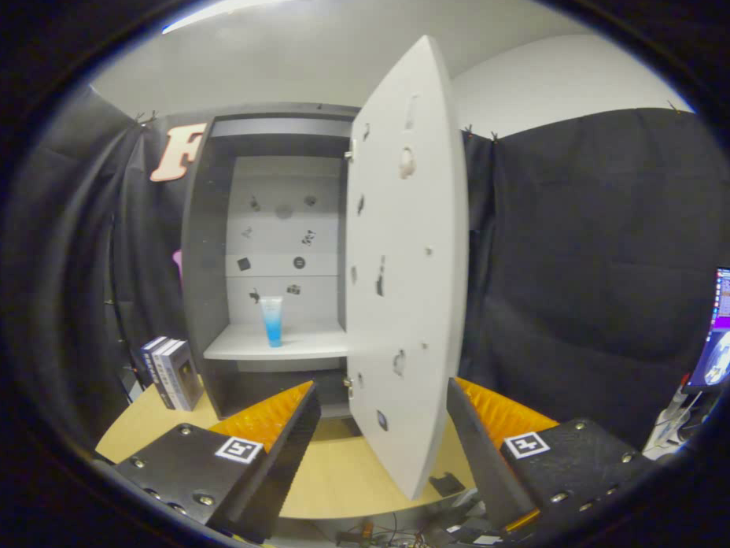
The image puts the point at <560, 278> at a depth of 0.794 metres.
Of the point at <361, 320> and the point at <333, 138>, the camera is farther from the point at <333, 138>.
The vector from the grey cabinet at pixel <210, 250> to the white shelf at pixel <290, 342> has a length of 0.339 metres.
